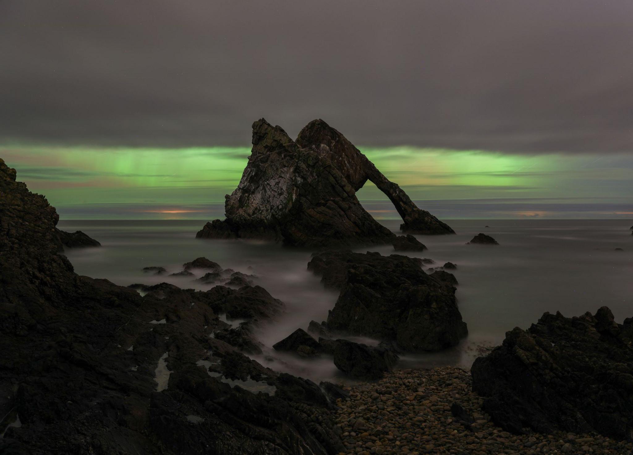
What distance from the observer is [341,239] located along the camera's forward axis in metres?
38.8

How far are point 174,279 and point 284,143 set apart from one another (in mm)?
25647

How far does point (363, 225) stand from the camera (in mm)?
40875

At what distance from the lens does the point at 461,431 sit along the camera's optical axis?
6539 mm

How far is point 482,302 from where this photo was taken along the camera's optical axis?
17734 millimetres

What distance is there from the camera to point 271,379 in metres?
7.61

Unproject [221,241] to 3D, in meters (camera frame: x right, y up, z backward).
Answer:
(-10.25, -1.47, -45.22)

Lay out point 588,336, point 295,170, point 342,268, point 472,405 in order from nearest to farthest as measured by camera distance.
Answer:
point 472,405 → point 588,336 → point 342,268 → point 295,170

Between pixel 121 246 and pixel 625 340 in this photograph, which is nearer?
pixel 625 340

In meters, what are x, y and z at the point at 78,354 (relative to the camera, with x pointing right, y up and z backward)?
(-3.34, -1.79, -5.86)

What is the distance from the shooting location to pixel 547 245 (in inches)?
1908

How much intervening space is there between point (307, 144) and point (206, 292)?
36.1 m

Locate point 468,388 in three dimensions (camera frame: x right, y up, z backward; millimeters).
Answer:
(3007, -3181, -8258)

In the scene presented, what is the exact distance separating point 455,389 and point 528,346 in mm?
1641

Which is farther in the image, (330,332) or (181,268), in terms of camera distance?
(181,268)

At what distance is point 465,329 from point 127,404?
10.3 m

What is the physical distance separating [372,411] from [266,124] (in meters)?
41.0

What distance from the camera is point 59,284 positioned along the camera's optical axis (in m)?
8.95

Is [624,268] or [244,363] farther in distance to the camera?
[624,268]

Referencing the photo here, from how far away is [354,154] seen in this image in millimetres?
49469

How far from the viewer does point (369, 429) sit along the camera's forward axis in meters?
6.53

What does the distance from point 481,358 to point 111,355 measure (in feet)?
22.7

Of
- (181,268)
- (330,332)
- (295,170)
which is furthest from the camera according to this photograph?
(295,170)
